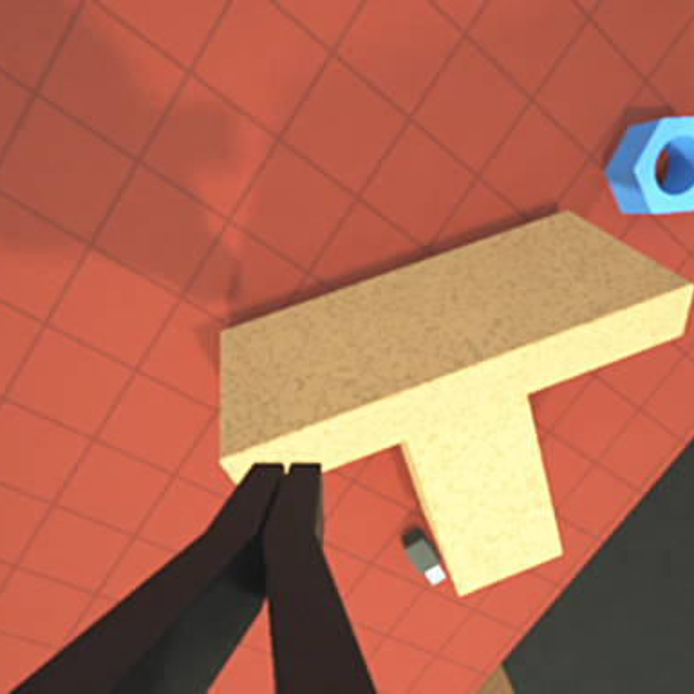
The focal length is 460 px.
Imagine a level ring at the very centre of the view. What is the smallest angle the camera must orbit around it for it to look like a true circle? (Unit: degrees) 18 deg
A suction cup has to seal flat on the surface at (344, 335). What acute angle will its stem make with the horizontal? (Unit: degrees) 20 deg
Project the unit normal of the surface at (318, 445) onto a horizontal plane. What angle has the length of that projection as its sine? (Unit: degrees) 20 deg
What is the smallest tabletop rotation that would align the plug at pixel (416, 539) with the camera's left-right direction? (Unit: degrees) 60 deg
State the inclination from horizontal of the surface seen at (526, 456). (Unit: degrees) 0 deg
